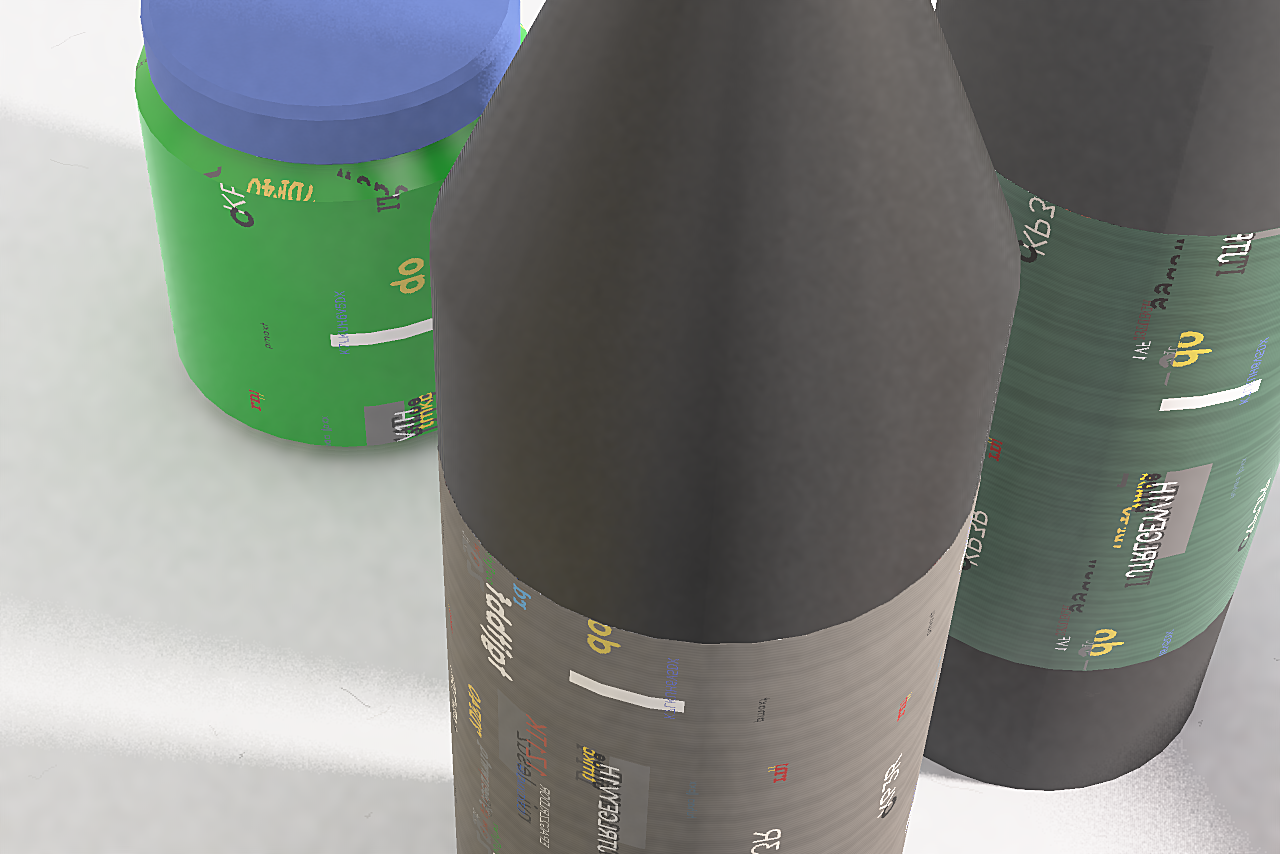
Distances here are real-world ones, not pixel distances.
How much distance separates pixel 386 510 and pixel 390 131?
0.094 meters

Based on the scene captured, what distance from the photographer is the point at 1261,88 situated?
33.5 centimetres

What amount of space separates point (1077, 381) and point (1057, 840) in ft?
0.385

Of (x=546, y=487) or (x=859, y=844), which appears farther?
(x=859, y=844)

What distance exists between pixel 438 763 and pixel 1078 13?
0.210 meters

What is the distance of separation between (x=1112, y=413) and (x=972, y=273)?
4.45 inches

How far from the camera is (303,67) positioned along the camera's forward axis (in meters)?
0.459

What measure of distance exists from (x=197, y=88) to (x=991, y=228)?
21.9cm

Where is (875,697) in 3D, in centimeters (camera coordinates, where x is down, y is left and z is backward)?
(3.7, -3.3, -32.0)

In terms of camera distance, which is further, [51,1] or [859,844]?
[51,1]

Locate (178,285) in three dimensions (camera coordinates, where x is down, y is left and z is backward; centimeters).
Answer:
(-3.1, 10.0, -50.4)

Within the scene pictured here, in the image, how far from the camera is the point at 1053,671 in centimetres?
43.6

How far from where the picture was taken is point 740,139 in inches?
10.11

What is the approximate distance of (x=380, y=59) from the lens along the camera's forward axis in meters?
0.461

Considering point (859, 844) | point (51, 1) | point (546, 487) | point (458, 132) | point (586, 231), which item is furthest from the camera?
point (51, 1)

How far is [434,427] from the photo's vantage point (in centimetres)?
51.8

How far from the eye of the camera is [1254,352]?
37.9 cm

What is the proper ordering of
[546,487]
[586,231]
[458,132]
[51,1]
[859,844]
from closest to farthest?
1. [586,231]
2. [546,487]
3. [859,844]
4. [458,132]
5. [51,1]

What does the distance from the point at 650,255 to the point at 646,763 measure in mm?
86

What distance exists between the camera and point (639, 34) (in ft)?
0.841

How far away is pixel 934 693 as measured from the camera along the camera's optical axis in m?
0.350

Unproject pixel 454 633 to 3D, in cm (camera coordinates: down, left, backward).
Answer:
(3.0, 2.7, -33.8)

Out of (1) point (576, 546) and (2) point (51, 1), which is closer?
(1) point (576, 546)
